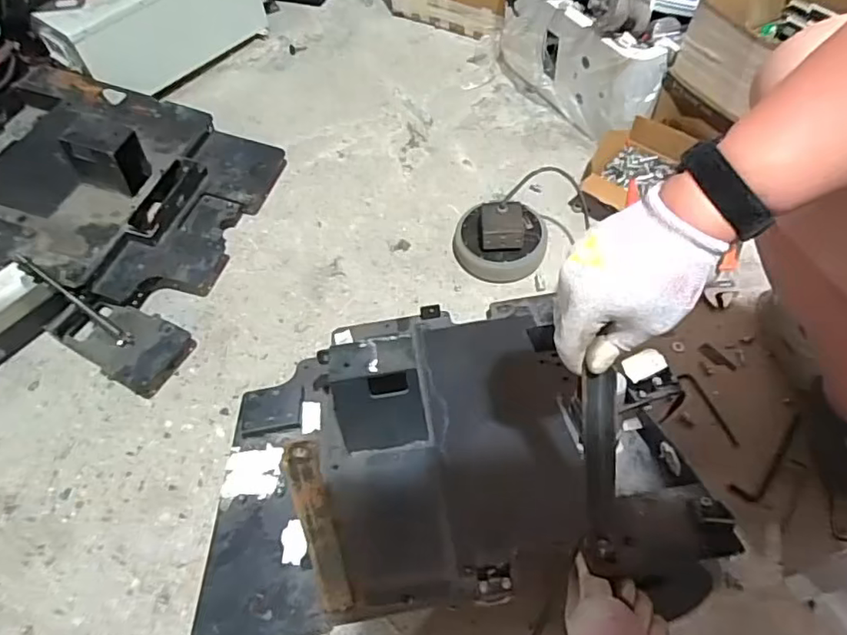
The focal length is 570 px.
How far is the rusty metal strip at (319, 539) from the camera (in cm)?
43.7
